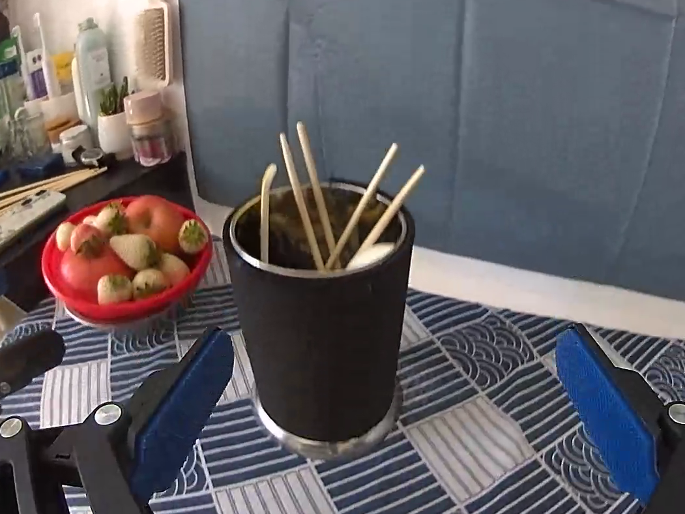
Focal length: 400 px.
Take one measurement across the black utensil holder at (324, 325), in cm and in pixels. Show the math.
Physical span: about 9.3 cm
Edge pixels: (240, 323), (400, 336)
Apparent span = sqrt((400 - 240)^2 + (336 - 323)^2) = 161 px
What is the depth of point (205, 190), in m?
0.558
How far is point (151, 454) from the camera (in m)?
0.060
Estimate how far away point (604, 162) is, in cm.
35.6
